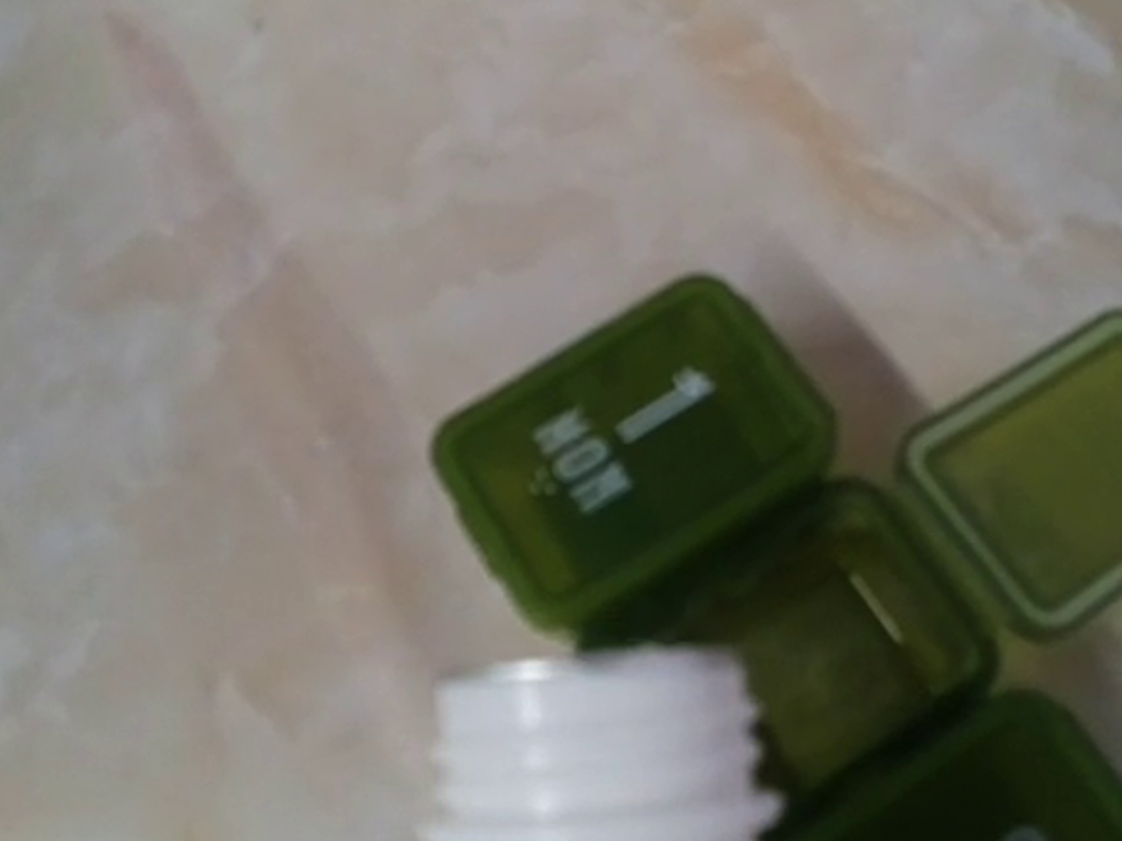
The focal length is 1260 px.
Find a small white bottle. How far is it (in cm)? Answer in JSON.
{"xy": [607, 815], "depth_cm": 7.8}
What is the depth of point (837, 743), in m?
0.143
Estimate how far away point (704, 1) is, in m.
0.194
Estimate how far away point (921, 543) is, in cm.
13.4
